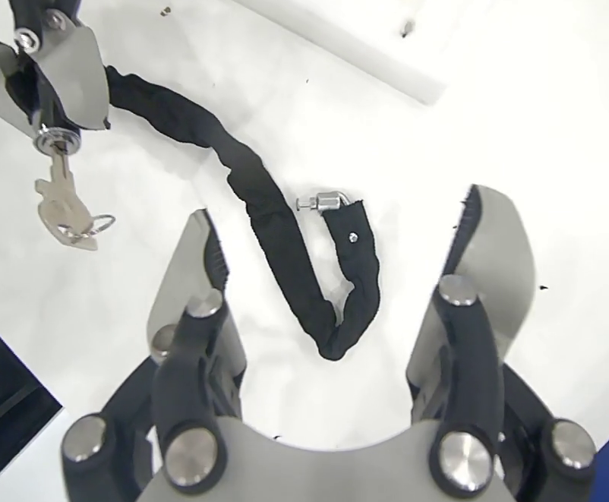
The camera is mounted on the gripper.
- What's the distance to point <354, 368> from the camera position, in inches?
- Point <354, 368> sits about 12.4 inches away.
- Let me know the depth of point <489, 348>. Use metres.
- The camera is 0.074 metres from point <489, 348>.
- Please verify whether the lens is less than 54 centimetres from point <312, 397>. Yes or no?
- Yes
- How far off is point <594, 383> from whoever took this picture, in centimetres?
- Somewhere near 30.2 centimetres.
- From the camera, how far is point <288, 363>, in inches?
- Maybe 12.6 inches.
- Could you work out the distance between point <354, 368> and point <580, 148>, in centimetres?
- Estimated: 27.8 centimetres.
